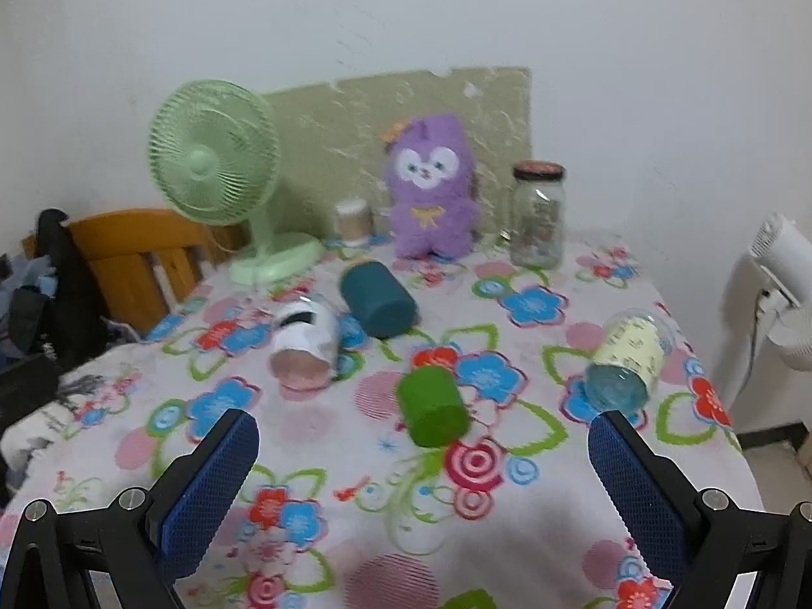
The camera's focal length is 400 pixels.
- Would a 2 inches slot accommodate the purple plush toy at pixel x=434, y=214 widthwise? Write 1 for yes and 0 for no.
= 0
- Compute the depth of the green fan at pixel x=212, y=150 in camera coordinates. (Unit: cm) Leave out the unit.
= 44
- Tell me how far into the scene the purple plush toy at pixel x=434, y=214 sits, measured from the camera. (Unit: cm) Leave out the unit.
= 56
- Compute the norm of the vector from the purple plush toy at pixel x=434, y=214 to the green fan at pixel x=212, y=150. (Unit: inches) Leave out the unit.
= 13
